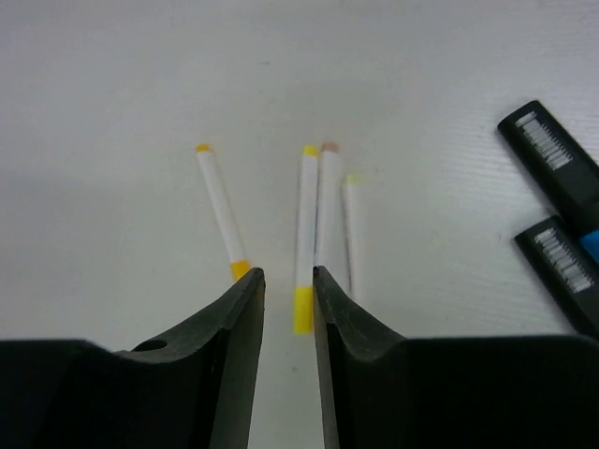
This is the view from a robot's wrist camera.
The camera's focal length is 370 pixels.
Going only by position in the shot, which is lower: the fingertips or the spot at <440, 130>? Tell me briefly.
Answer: In the shot, the fingertips appear lower than the spot at <440, 130>.
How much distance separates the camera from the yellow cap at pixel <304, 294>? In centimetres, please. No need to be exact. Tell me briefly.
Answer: The yellow cap at pixel <304, 294> sits about 24 centimetres away.
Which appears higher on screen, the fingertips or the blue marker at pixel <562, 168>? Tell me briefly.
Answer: In the picture, the blue marker at pixel <562, 168> appears higher than the fingertips.
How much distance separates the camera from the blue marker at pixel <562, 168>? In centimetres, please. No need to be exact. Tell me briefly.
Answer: The blue marker at pixel <562, 168> sits about 18 centimetres away.
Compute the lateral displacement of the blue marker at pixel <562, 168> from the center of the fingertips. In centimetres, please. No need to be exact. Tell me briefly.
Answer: Estimate: 14 centimetres right.
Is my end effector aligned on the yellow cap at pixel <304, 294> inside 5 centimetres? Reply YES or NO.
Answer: NO
